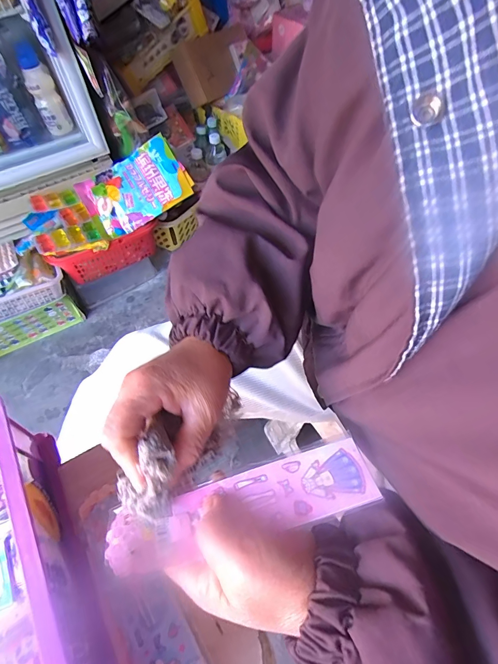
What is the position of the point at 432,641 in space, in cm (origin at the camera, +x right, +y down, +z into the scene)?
(8.3, 14.1, 16.4)

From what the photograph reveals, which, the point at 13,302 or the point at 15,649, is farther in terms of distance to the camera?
the point at 13,302

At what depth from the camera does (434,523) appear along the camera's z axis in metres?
0.21

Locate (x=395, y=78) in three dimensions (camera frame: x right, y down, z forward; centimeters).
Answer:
(5.3, -9.1, 13.0)

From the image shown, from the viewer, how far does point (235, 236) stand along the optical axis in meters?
0.29

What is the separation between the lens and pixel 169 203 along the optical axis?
841mm

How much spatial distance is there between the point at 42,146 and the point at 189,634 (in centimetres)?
96.2

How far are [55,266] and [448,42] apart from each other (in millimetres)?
885

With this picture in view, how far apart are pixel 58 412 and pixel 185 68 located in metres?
0.97

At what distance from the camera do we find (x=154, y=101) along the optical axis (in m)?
1.00

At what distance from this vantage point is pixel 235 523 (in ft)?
0.77

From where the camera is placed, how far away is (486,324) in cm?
15.9

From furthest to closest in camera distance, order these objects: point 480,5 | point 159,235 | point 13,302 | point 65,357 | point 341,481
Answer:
1. point 159,235
2. point 65,357
3. point 13,302
4. point 341,481
5. point 480,5

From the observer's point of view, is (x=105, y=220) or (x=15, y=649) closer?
(x=15, y=649)

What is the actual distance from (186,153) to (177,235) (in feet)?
0.75

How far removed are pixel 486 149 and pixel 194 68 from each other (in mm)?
1153

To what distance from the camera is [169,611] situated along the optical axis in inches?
11.41

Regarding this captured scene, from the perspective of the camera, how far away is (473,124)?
12.2 centimetres

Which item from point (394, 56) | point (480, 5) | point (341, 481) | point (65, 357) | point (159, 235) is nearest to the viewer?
point (480, 5)

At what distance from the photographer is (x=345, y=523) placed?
231 millimetres

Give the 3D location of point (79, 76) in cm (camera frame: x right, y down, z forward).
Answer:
(-34.8, -52.6, 74.5)

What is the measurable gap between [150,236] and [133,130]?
255mm

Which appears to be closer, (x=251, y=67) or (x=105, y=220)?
(x=105, y=220)
